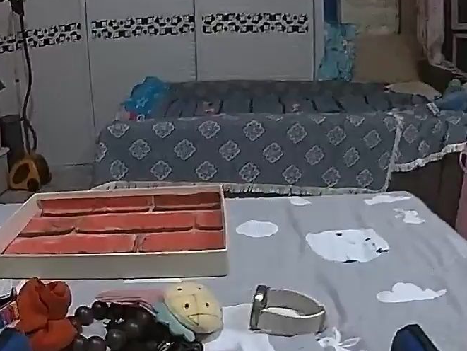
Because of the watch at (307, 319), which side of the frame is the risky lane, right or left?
right
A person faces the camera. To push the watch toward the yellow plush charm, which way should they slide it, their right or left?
right
